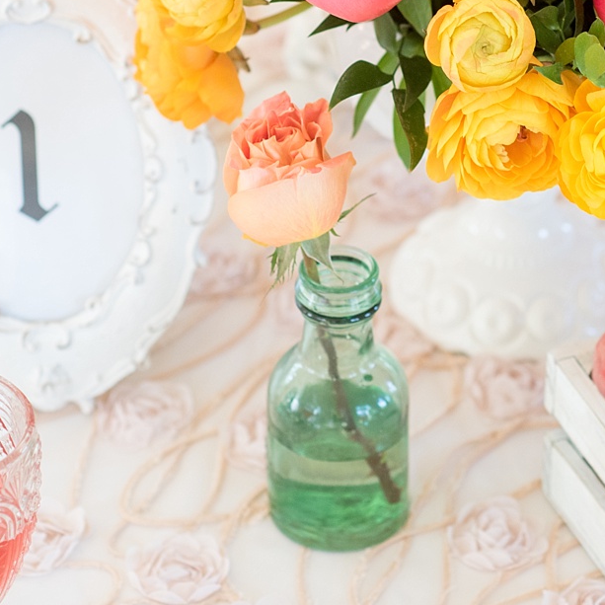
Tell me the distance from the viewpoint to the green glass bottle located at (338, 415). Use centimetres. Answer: Approximately 133.1 centimetres
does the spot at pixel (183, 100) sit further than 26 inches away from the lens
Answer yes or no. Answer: Yes
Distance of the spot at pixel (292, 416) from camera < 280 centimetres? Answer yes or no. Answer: Yes
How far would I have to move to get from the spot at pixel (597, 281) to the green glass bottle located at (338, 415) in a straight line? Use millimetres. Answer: Approximately 214 millimetres
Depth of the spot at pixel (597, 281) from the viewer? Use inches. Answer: Approximately 59.0 inches
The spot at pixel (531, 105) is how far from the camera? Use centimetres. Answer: Approximately 124.2 centimetres
